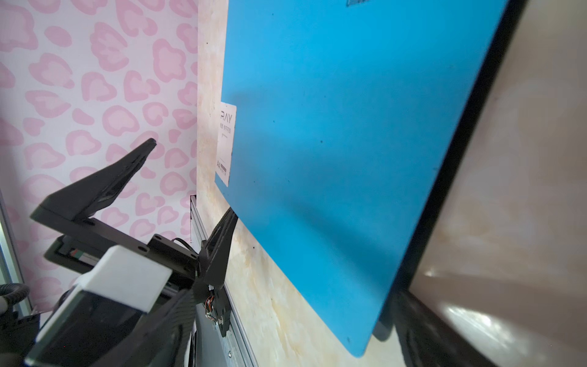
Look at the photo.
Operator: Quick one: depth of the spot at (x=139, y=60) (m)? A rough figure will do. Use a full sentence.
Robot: The distance from the camera to the spot at (x=139, y=60) is 0.49 m.
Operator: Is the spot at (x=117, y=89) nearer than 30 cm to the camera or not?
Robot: no
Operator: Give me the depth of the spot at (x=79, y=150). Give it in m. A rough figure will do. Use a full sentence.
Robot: Seen from the camera, the spot at (x=79, y=150) lies at a depth of 0.49 m.
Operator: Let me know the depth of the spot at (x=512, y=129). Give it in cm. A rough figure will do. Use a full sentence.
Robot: From the viewpoint of this photo, the spot at (x=512, y=129) is 7 cm away.
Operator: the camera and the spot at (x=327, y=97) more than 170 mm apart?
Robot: no
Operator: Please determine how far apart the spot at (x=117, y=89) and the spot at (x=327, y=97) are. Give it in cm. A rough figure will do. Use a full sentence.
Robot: The direct distance between the spot at (x=117, y=89) and the spot at (x=327, y=97) works out to 60 cm.
